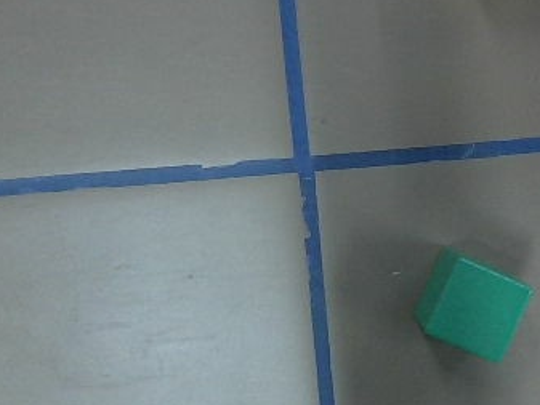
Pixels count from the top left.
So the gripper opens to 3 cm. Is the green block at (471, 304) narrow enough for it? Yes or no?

No.

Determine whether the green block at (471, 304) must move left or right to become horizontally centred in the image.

Left.

